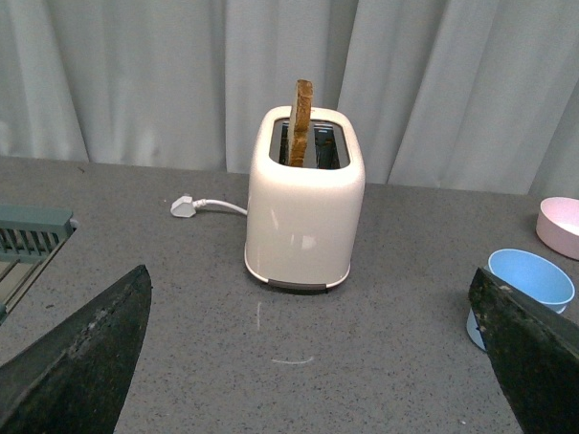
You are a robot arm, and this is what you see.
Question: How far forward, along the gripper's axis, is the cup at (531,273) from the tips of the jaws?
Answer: Approximately 25.4 cm

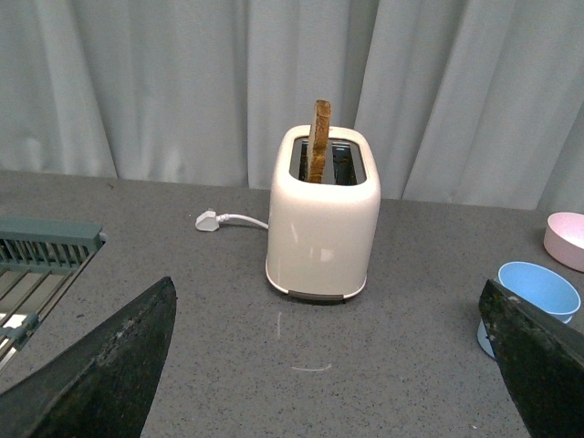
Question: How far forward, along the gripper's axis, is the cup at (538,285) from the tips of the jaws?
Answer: Approximately 25.4 cm

